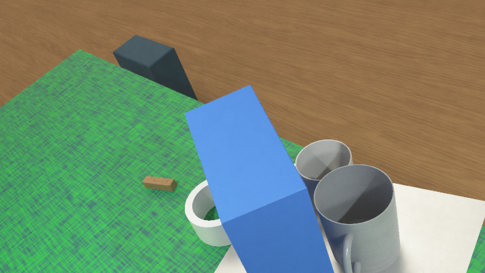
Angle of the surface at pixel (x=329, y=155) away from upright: 3 deg
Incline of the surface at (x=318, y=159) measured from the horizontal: 87 deg
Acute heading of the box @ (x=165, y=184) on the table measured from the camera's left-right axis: 22 deg
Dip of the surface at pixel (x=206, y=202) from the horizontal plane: 90 deg
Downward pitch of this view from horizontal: 40 deg
